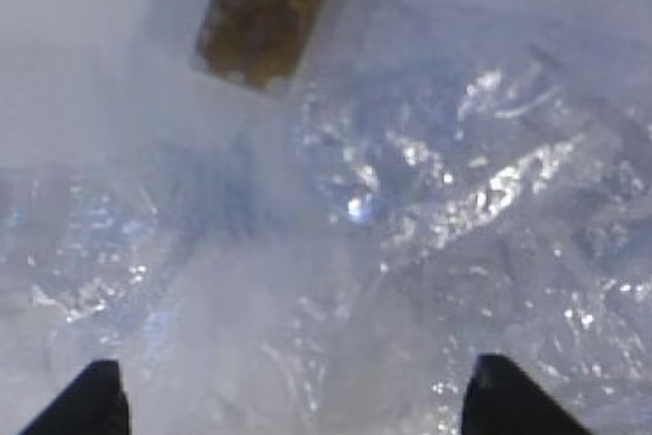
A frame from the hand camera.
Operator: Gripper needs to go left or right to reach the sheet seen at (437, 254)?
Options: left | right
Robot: right
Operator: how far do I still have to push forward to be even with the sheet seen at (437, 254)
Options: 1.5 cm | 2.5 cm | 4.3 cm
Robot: 2.5 cm
